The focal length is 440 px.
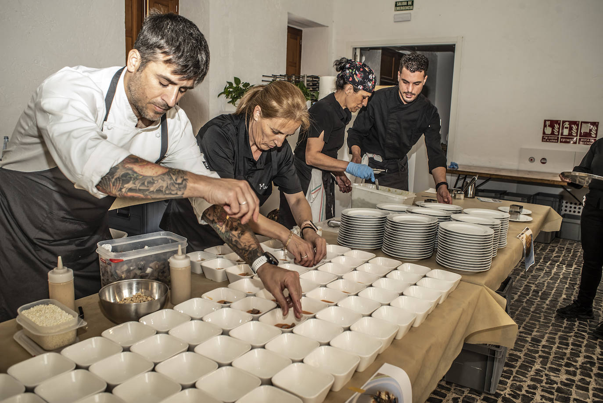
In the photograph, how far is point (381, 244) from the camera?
212 centimetres

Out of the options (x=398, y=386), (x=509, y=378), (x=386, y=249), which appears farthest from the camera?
(x=509, y=378)

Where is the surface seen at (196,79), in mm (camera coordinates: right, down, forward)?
(-316, -366, 1333)

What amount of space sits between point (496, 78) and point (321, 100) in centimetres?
399

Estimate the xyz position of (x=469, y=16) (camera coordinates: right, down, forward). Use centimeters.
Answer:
(227, -251, 601)

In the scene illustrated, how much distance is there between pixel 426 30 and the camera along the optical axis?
20.8ft

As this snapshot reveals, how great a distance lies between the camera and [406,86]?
3270 millimetres

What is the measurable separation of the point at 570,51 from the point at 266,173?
5135 mm

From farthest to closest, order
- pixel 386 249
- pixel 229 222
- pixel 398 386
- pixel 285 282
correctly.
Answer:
pixel 386 249
pixel 229 222
pixel 285 282
pixel 398 386

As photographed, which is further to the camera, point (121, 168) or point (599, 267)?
point (599, 267)

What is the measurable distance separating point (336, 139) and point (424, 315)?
6.38ft

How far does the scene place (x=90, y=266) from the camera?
177cm

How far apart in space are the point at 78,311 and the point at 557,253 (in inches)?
200

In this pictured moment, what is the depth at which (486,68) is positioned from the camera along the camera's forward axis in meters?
6.00

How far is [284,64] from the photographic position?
581cm

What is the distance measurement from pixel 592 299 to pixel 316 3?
5.20 m

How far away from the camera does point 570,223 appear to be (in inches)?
220

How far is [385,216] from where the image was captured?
2168mm

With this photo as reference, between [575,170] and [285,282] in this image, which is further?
[575,170]

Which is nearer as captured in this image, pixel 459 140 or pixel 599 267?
pixel 599 267

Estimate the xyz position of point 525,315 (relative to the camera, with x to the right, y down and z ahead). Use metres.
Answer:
(1.69, 0.86, 3.34)

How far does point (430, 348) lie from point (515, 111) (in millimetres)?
5538

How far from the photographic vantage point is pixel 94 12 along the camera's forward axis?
3.52 m
